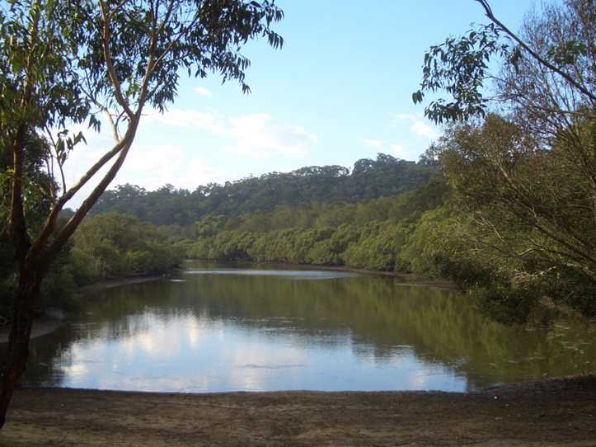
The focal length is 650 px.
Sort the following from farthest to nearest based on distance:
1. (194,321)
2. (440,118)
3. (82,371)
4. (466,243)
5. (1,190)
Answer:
1. (194,321)
2. (82,371)
3. (466,243)
4. (440,118)
5. (1,190)

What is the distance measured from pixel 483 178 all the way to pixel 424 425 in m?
4.58

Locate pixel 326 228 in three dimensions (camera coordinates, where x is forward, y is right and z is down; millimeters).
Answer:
(79055, 3526, 655)

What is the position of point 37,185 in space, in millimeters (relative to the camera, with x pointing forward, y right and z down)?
(6905, -2731, -402)

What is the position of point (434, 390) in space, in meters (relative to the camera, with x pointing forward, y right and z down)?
(13.96, 2.96, 3.61)

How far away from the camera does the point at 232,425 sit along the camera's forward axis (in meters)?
9.30

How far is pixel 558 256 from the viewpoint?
11.0 metres

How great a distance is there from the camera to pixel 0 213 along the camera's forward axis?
6.78 m

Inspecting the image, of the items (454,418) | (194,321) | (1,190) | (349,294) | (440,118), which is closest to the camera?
(1,190)

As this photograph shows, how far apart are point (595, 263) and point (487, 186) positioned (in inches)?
95.1

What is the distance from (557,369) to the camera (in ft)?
53.6

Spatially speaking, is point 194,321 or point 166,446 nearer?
point 166,446

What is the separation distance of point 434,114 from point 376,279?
45.2m

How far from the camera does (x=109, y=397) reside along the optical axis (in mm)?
11652

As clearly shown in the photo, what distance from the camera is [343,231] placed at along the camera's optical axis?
7469 cm

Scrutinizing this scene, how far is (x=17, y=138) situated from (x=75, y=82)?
1.66m

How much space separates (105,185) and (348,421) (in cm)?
518

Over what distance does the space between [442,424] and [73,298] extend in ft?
79.0

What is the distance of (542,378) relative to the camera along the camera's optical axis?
15201 mm

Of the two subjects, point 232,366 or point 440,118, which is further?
point 232,366

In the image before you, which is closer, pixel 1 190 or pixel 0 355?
pixel 1 190

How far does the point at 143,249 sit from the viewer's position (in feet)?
179

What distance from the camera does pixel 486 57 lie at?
25.8ft
